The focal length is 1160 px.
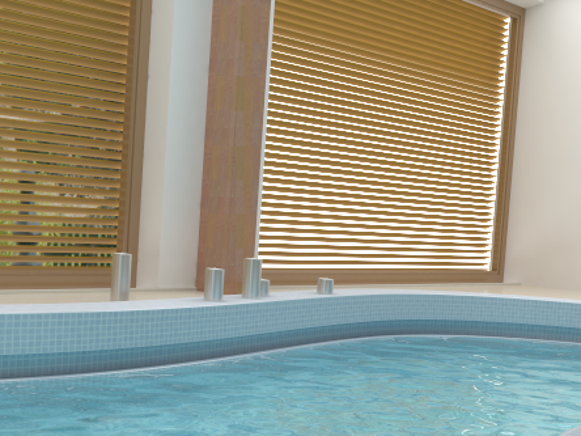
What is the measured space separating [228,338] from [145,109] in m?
2.18

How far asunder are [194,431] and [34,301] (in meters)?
2.64

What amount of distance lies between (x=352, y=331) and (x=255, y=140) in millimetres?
1587

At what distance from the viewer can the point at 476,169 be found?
12.7 m

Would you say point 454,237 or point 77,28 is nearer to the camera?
point 77,28

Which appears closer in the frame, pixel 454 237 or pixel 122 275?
pixel 122 275

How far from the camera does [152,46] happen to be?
8.60 metres

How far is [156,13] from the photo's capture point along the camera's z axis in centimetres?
859

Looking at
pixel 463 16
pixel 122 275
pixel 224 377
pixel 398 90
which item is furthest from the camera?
pixel 463 16

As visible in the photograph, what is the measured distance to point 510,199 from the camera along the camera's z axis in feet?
41.6

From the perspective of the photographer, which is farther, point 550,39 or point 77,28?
point 550,39

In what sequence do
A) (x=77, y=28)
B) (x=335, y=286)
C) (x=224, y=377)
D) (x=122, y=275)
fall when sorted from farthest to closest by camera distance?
(x=335, y=286)
(x=77, y=28)
(x=122, y=275)
(x=224, y=377)

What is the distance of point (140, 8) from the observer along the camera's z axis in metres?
8.55

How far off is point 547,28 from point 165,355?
24.1ft

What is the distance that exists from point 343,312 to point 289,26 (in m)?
3.00

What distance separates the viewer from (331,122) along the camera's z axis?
10.6 metres

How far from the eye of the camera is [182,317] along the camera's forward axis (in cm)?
662

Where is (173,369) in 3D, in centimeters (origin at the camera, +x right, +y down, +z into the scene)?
(-64, 84, 648)

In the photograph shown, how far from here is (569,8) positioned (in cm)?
1232

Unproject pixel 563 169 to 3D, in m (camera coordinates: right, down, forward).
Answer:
(2.92, -0.53, 12.29)

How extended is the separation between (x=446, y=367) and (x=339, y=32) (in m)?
4.33

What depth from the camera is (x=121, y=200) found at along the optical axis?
28.1ft

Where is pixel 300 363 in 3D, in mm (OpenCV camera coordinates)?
(59, 883, 7054)
